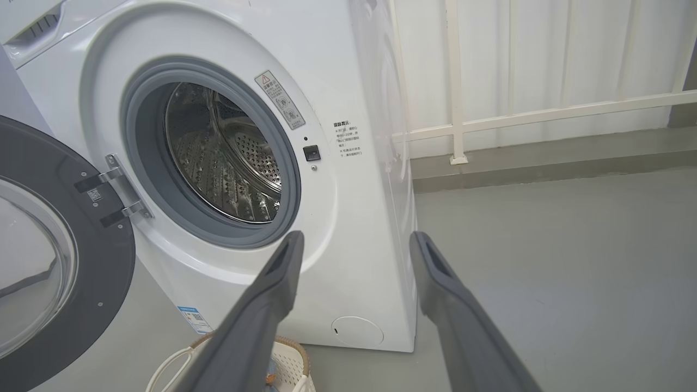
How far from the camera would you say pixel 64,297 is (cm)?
40.9 centimetres.
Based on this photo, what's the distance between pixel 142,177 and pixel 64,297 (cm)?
22.6 centimetres.
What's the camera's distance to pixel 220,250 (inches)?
20.3 inches.
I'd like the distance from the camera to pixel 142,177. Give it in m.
0.460 metres.
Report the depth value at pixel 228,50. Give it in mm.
320 millimetres.
